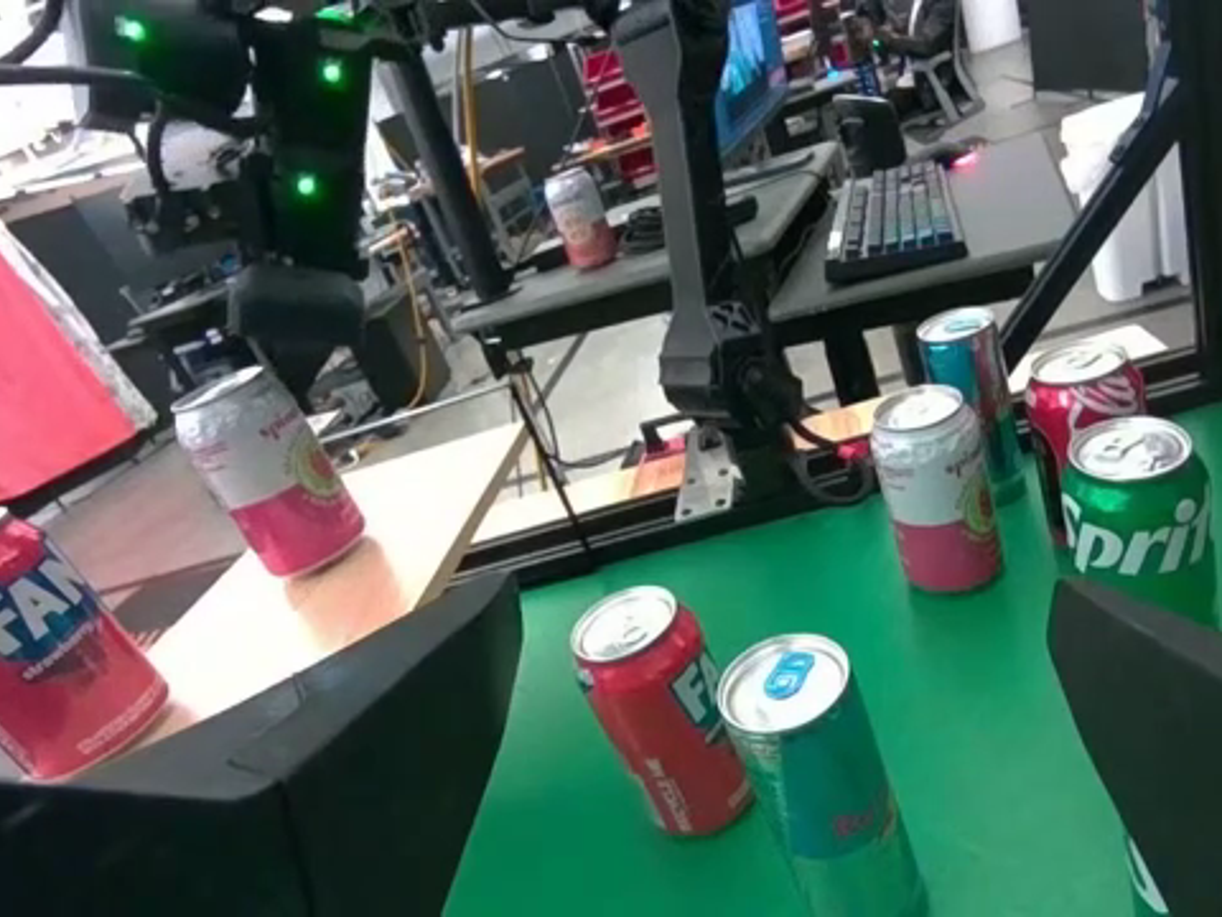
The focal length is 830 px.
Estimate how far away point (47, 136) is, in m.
4.725
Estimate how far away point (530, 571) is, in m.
0.727
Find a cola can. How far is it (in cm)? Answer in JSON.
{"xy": [6, 625], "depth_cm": 35.5}
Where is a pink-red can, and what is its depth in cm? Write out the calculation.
Position in the image: (927, 429)
Edges: (916, 389), (953, 590)
Span in pixels = sqrt((953 - 916)^2 + (590 - 389)^2) = 204 px
Real span ≈ 12.9 cm
Distance = focal length * real span / span in pixels = 830 * 12.9 / 204 = 52.5 cm
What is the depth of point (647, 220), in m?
1.159
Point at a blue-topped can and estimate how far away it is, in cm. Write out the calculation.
Position in the image: (787, 691)
Edges: (762, 804), (883, 764)
Span in pixels = sqrt((883 - 762)^2 + (804 - 764)^2) = 127 px
Real span ≈ 4.9 cm
Distance = focal length * real span / span in pixels = 830 * 4.9 / 127 = 32.0 cm
